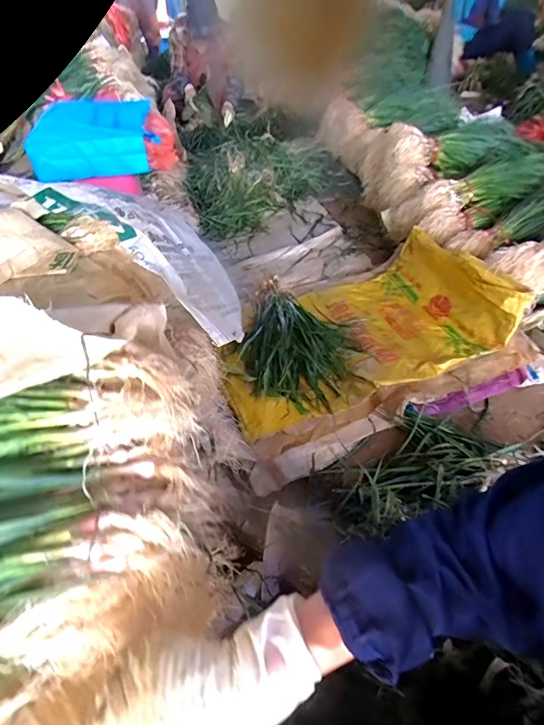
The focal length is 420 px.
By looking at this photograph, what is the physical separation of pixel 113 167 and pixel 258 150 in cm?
101.9

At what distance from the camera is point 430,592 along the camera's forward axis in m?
0.314

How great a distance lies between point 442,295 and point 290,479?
767 millimetres

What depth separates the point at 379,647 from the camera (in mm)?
310

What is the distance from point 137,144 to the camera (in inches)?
45.13

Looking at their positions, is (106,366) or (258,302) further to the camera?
(258,302)

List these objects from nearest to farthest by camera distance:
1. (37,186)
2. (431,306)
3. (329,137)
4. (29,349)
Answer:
(29,349), (37,186), (431,306), (329,137)

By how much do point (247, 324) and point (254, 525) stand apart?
66.0 cm

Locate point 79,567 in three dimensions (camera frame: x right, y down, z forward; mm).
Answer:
(-173, 184, 377)

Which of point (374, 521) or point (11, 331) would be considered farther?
point (374, 521)

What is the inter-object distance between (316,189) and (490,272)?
3.671 ft

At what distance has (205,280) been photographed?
926 millimetres

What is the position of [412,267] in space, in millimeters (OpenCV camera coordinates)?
(475, -322, 1424)

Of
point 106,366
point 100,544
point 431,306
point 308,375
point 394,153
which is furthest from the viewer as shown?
point 394,153

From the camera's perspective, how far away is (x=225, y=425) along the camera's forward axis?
785 millimetres

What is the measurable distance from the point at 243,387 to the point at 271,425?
4.92 inches

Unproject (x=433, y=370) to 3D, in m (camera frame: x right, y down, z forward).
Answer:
(0.422, 0.022, 1.099)

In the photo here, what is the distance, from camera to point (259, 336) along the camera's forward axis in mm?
1159

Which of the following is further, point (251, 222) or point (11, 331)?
point (251, 222)

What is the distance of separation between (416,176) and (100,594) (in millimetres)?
1706

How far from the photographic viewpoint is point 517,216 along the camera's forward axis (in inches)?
53.19

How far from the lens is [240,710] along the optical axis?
29.9cm

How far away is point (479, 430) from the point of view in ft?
3.339
